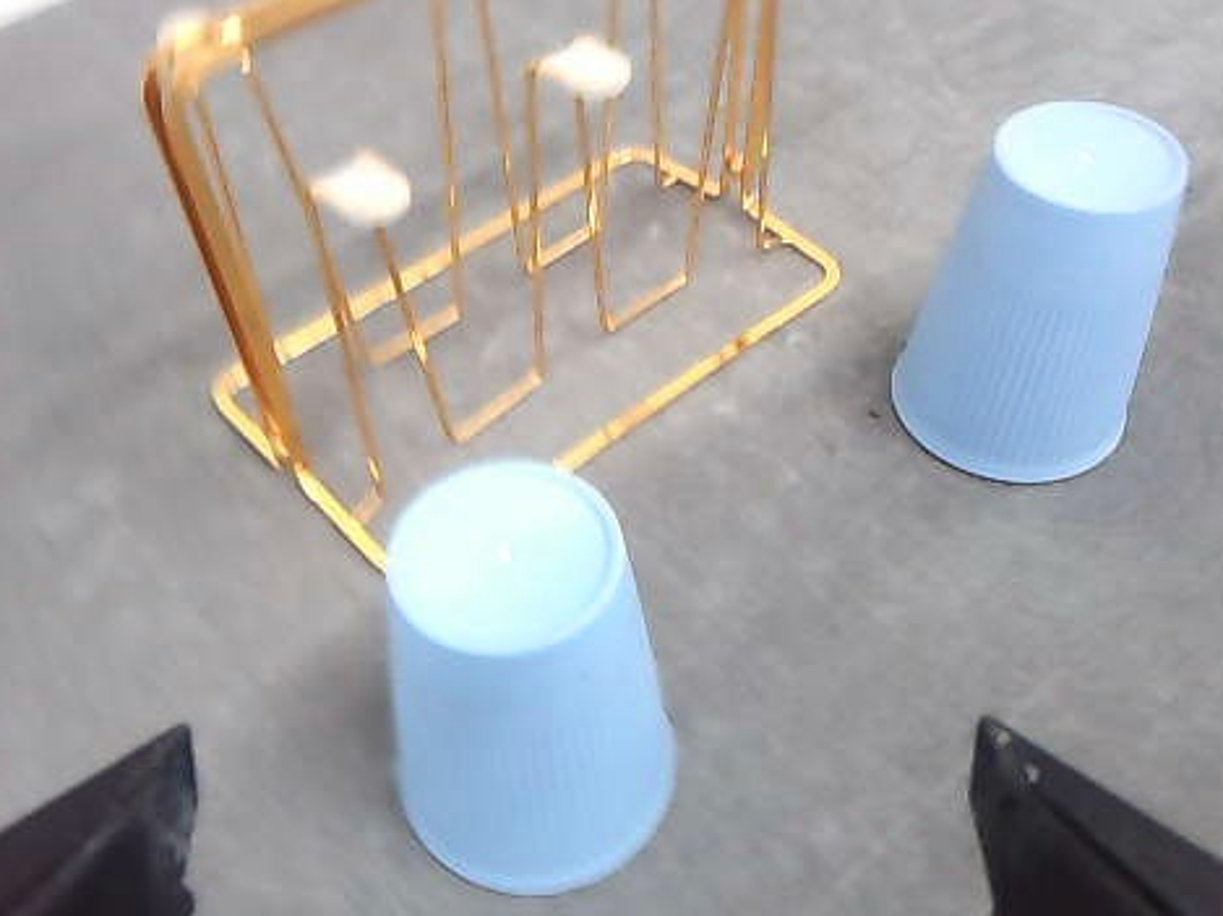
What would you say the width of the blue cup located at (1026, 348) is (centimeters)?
6.8 centimeters or so.
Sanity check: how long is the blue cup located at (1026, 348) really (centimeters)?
It comes to about 12.5 centimeters.
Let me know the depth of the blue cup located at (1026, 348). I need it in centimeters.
Approximately 38.4 centimeters.
